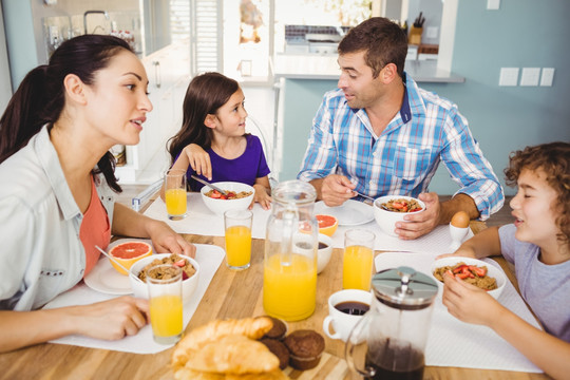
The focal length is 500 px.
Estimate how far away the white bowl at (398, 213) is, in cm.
152.8
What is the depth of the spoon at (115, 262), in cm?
123.3
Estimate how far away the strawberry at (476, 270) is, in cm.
124.3
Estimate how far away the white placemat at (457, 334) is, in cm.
101.9
